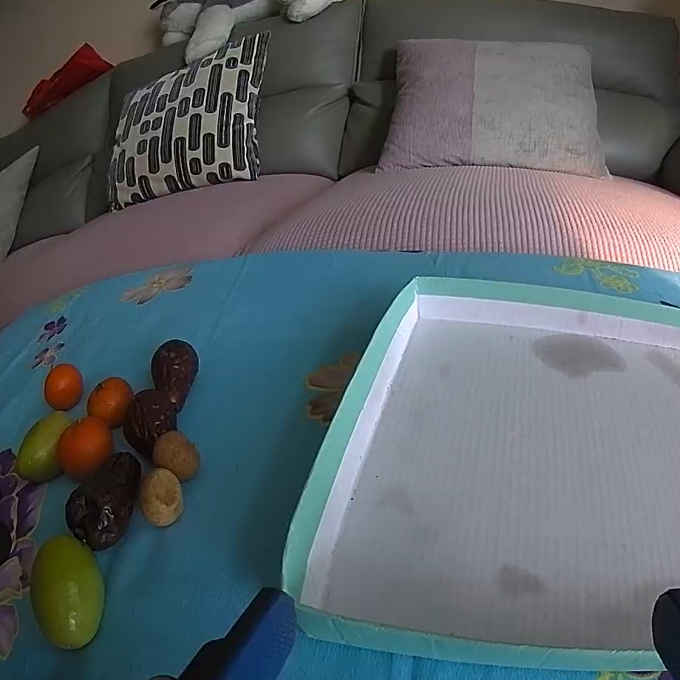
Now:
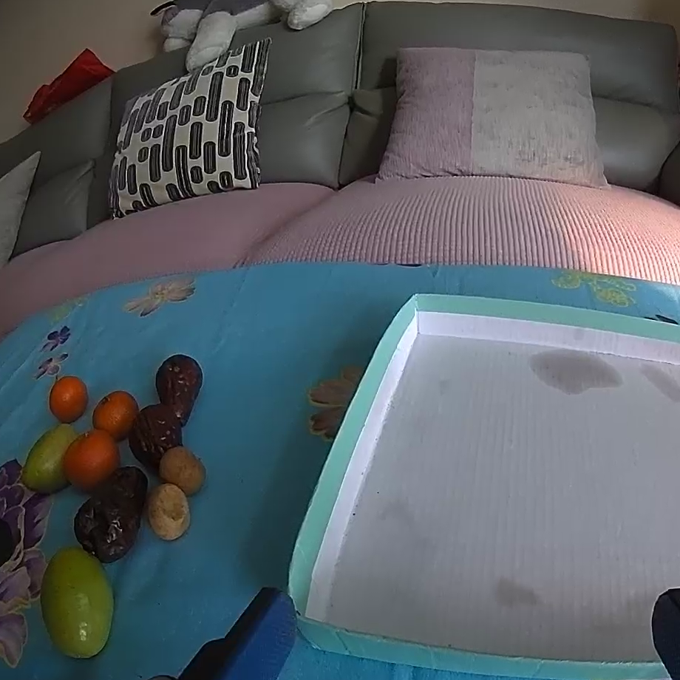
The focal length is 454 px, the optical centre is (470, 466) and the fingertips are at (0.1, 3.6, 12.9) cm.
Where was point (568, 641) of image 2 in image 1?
[574, 630]
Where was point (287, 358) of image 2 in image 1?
[285, 344]
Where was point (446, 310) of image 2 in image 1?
[447, 294]
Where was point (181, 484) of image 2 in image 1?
[175, 469]
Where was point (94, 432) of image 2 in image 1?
[88, 419]
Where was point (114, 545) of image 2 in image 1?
[105, 532]
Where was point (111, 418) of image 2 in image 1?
[105, 405]
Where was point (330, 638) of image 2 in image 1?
[325, 626]
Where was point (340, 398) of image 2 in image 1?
[338, 382]
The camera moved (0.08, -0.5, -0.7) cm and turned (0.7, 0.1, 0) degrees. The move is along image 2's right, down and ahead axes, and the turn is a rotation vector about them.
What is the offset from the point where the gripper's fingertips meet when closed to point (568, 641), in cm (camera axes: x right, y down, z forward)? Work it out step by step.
Same point in image 1: (574, 630)
Lens distortion: too large to triangulate
Estimated depth ≈ 16.8 cm
Right of the camera ≈ 3.9 cm
Down from the camera ≈ 6.9 cm
Offset = (right, down, depth) − fingertips = (3.9, 6.9, 16.8) − (0.1, 3.6, 12.9) = (3.8, 3.3, 3.9) cm
Would closing now pinch that exact spot? no
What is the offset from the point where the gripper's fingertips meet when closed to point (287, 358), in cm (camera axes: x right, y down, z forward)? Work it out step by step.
Same point in image 1: (285, 344)
Lens distortion: too large to triangulate
Estimated depth ≈ 29.5 cm
Right of the camera ≈ -12.9 cm
Down from the camera ≈ -7.6 cm
Offset = (right, down, depth) − fingertips = (-12.9, -7.6, 29.5) − (0.1, 3.6, 12.9) = (-13.0, -11.2, 16.6) cm
Would closing now pinch that exact spot? no
